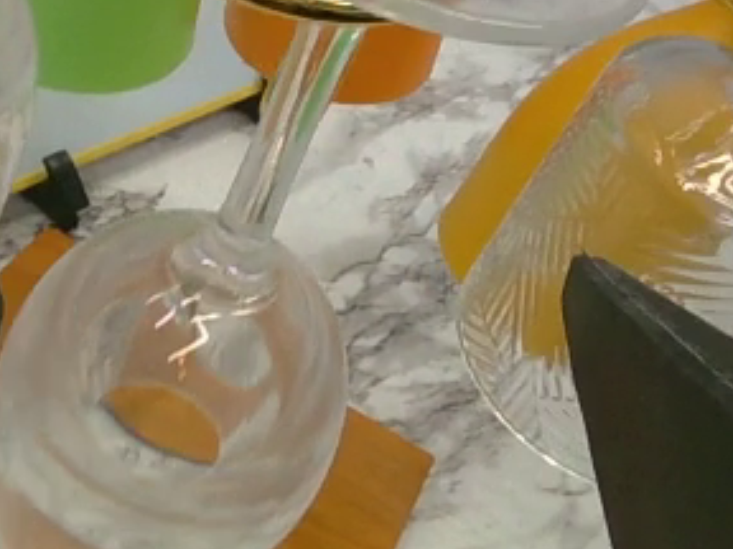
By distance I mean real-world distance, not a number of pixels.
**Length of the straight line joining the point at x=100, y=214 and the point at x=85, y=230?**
13 millimeters

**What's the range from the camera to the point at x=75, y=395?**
186 millimeters

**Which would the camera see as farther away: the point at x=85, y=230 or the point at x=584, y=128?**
the point at x=85, y=230

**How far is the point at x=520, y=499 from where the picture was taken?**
490 millimeters

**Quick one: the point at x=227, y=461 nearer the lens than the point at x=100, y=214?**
yes

